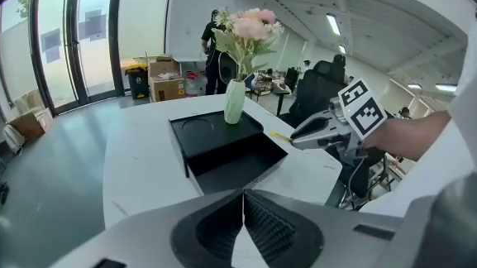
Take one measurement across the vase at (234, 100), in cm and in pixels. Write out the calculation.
Physical span ≈ 12.6 cm
Opposite edges: (232, 124), (236, 81)
Span in the image = sqrt((236 - 232)^2 + (124 - 81)^2) = 43 px
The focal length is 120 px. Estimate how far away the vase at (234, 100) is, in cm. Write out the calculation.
Depth = focal length * physical span / span in the image = 120 * 12.6 / 43 = 35.2 cm
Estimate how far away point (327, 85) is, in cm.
111.5
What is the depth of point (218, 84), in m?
1.94
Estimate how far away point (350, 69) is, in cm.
381.1
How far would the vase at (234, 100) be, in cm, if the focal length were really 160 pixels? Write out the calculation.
Depth = focal length * physical span / span in the image = 160 * 12.6 / 43 = 46.9 cm
